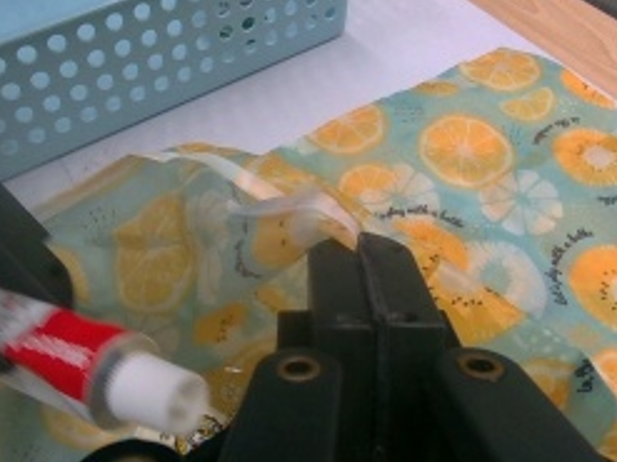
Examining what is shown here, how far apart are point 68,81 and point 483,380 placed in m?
0.275

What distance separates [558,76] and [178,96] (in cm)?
23.1

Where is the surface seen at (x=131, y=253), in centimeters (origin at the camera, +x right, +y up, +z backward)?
(-6.8, -0.9, -20.9)

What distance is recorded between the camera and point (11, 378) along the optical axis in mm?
128

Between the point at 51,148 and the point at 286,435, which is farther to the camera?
the point at 51,148

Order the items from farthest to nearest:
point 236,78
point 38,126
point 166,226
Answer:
point 236,78
point 38,126
point 166,226

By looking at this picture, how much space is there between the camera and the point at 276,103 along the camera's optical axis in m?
0.336

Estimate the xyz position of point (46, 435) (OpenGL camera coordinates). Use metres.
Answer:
(-0.108, -0.084, -0.219)

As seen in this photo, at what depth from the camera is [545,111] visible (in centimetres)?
31.8

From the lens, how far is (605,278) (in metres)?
0.255

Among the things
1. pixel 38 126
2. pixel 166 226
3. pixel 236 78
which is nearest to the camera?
pixel 166 226

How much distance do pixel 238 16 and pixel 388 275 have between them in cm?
25.7

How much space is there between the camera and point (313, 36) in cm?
35.6

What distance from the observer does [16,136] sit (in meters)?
0.286

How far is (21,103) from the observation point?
0.903ft

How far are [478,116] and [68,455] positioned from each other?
0.271m

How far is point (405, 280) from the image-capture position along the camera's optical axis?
0.313 ft

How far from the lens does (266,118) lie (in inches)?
12.95

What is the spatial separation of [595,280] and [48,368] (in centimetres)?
23.6

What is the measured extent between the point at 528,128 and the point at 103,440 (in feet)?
0.889

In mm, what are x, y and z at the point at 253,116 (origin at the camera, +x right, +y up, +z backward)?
(-33, 69, -330)

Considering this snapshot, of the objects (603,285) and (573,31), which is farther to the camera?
(573,31)
